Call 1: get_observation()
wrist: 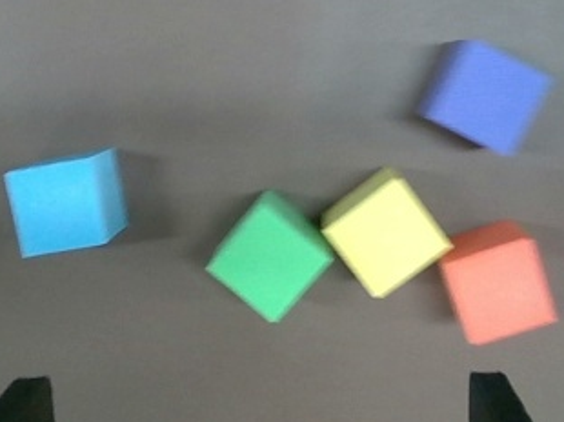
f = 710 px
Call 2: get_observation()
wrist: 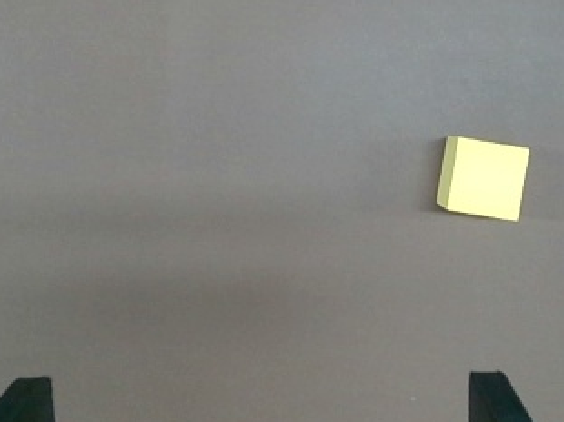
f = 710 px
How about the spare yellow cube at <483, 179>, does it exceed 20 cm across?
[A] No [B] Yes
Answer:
[A]
